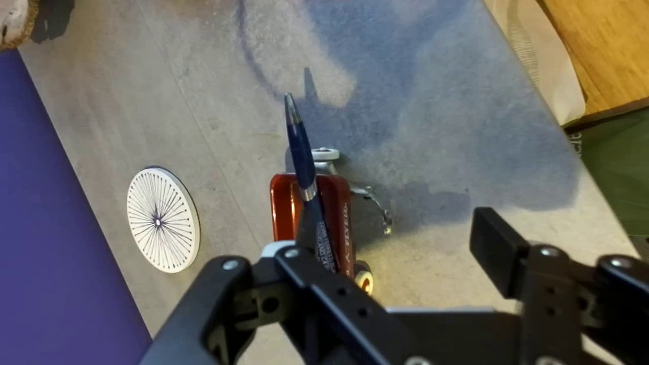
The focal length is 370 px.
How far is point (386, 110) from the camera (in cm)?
22.6
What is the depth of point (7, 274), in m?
0.358
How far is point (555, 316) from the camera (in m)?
0.084
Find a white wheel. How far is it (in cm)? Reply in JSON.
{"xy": [323, 153], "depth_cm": 24.2}
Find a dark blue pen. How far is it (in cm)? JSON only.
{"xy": [298, 140], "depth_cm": 19.9}
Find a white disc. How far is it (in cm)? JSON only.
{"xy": [160, 209], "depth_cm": 35.6}
